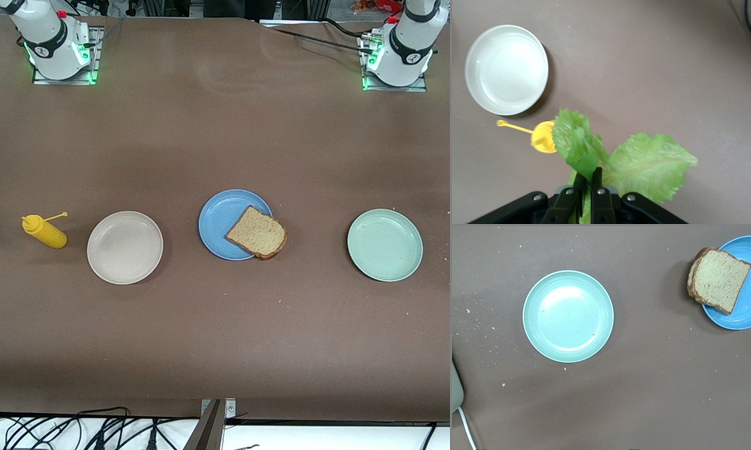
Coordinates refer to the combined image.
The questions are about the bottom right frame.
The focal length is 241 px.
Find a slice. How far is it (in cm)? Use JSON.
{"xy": [719, 278], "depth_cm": 49.9}
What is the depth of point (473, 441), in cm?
59.9
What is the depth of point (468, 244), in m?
0.499
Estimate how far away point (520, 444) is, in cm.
60.8
